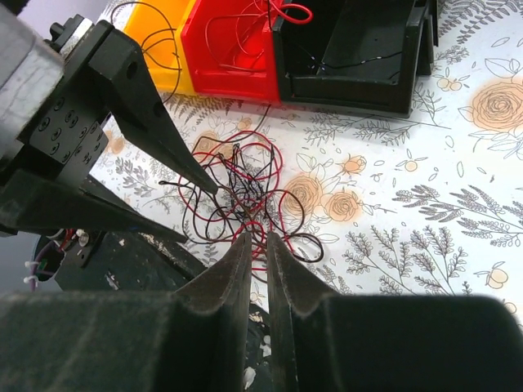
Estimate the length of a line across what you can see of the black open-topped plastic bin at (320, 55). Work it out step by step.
Actual size ≈ 12.7 cm
Edge pixels: (275, 58), (432, 58)
Size in the image = 432 − 275 = 157 px
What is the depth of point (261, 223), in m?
0.32
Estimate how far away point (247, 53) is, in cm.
38.7
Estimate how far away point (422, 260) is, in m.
0.24
